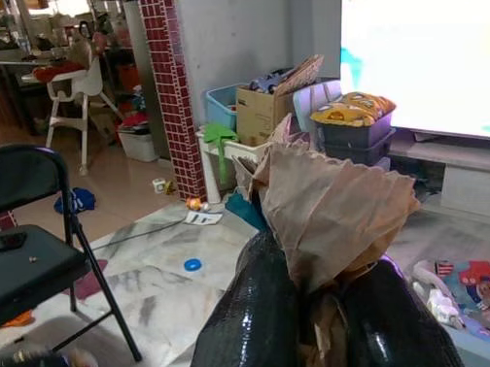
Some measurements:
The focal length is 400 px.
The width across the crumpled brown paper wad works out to 23 millimetres.
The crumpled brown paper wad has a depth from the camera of 68 millimetres.
